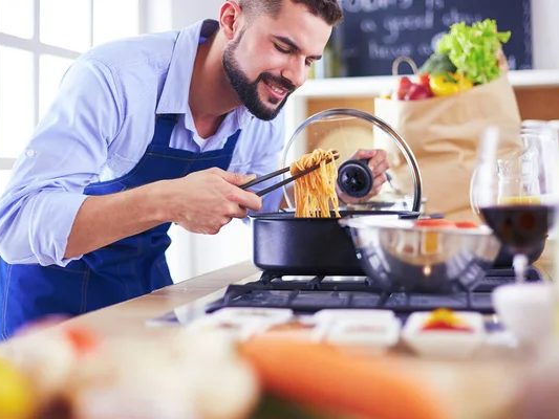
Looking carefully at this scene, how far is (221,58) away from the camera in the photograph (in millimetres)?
2069

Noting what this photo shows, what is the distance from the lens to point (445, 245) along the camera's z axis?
102 centimetres

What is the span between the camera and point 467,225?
3.50 ft

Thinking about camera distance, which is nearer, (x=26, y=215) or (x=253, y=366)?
(x=253, y=366)

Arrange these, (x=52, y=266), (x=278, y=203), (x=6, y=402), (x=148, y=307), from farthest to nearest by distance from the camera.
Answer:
(x=278, y=203), (x=52, y=266), (x=148, y=307), (x=6, y=402)

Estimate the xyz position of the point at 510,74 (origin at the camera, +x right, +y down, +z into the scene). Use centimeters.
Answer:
(108, -63, 365)

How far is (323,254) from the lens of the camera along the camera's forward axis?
1.24m

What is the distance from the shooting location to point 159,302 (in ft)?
3.79

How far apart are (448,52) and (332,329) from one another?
6.25 feet

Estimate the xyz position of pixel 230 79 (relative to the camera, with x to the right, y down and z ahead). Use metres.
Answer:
(-0.13, -0.34, 2.01)

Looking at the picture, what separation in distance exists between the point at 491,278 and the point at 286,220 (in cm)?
37

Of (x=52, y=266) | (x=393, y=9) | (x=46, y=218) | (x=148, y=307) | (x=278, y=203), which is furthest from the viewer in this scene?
(x=393, y=9)

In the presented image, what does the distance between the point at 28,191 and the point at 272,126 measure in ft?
2.97

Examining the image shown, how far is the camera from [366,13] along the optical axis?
4.10m

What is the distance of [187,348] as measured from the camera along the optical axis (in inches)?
18.8

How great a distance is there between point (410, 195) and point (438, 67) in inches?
22.5

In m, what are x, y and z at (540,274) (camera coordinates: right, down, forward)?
(0.46, 0.12, 1.37)

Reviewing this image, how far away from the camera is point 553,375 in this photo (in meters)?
0.44

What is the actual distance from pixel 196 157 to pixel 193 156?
0.02 metres

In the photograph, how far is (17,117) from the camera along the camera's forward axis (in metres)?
2.70

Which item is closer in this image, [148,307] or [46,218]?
[148,307]

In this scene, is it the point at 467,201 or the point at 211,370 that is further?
the point at 467,201

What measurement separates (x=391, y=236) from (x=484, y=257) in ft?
0.41
